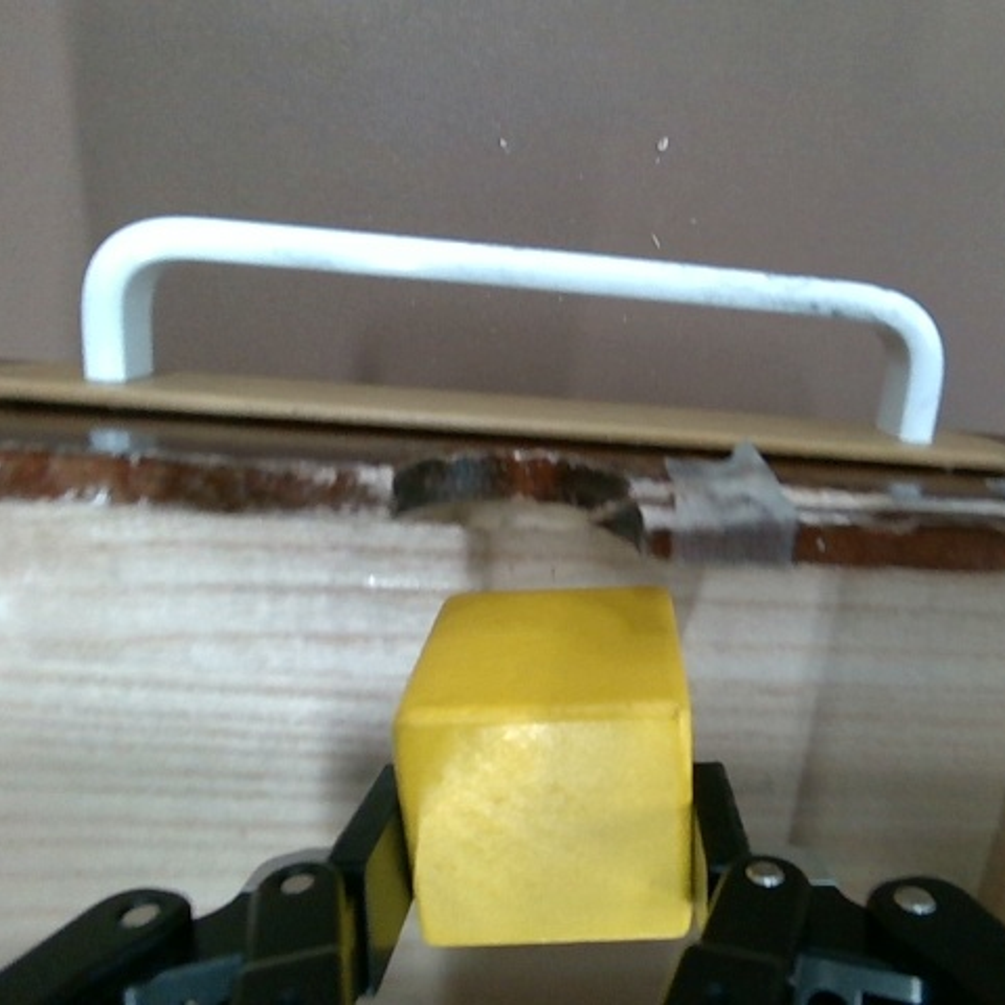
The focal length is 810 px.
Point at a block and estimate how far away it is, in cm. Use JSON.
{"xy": [541, 763], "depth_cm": 12.9}
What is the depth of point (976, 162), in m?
0.291
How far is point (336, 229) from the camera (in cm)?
27.7
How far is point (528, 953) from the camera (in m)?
0.237
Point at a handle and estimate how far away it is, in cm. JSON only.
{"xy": [499, 262], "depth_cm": 14.5}
